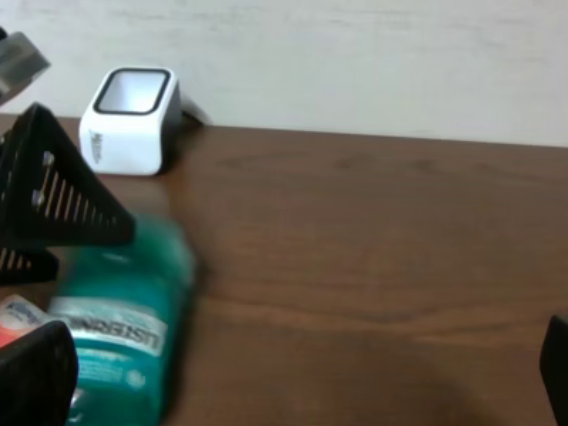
<question>how much further does the gripper need to advance to be level with the small white barcode scanner located at <131, 117>
Give it in metres. Use a full sentence.</question>
<answer>The approach-axis offset between the TCP and the small white barcode scanner located at <131, 117> is 0.394 m.</answer>
<question>If the gripper moves 0.32 m in the direction it points, is it still short of the snack bag located at <14, 317>, or not? Reply YES or NO.</question>
<answer>NO</answer>
<question>Which side of the fingers is the snack bag located at <14, 317> on, and how far over in metres? Use a full sentence.</question>
<answer>Laterally, the snack bag located at <14, 317> lies away from the gripper tips by 0.176 m left.</answer>
<question>For the small white barcode scanner located at <131, 117>, what's the left/right correction for the gripper in metres? Use a full sentence.</question>
<answer>The side-to-side move that centers the gripper on the small white barcode scanner located at <131, 117> is 0.177 m left.</answer>
